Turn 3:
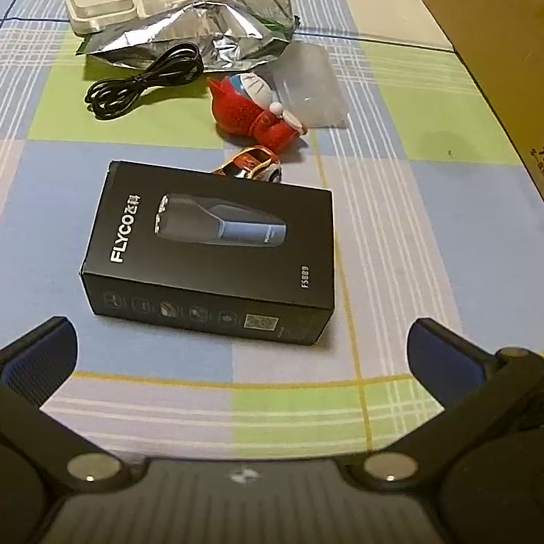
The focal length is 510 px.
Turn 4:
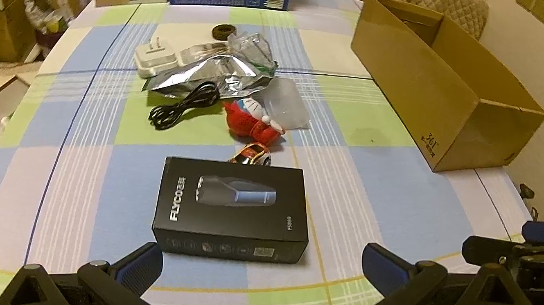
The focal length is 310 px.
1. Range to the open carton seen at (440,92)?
34.3 centimeters
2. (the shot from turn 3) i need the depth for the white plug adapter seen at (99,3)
43.1 centimeters
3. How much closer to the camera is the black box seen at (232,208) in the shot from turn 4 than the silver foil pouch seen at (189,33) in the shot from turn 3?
14.9 centimeters
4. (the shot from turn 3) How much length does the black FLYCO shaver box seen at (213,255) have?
12.6 centimeters
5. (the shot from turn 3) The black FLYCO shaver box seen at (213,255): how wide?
8.8 centimeters
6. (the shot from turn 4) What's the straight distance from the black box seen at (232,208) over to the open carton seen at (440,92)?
30.6 centimeters
